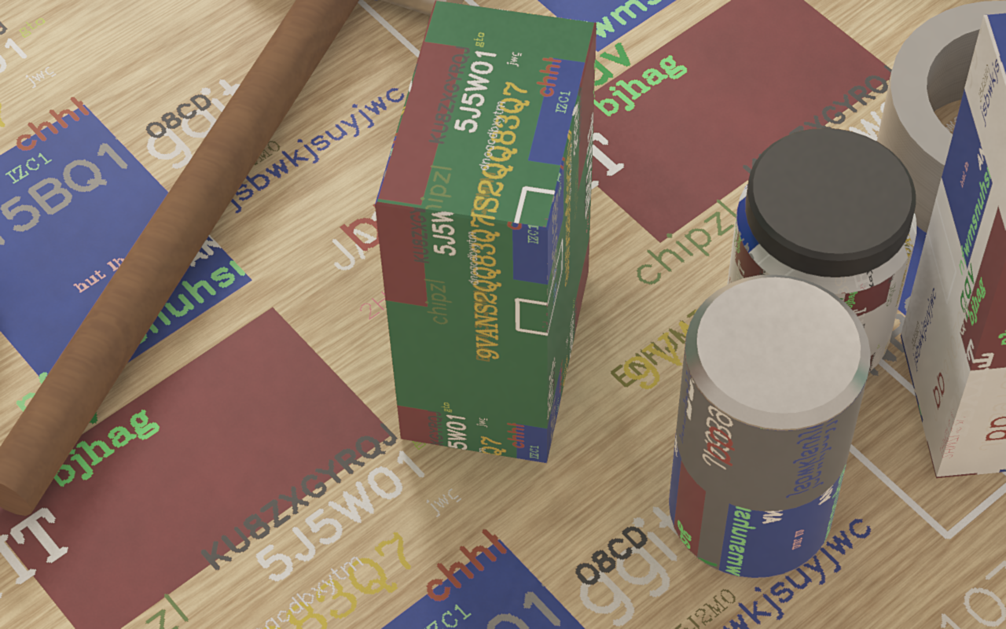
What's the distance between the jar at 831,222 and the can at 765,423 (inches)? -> 4.4
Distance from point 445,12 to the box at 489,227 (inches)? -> 3.9
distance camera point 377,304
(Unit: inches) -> 35.1
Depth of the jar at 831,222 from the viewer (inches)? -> 31.2
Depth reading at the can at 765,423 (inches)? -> 28.2
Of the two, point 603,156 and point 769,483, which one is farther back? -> point 603,156
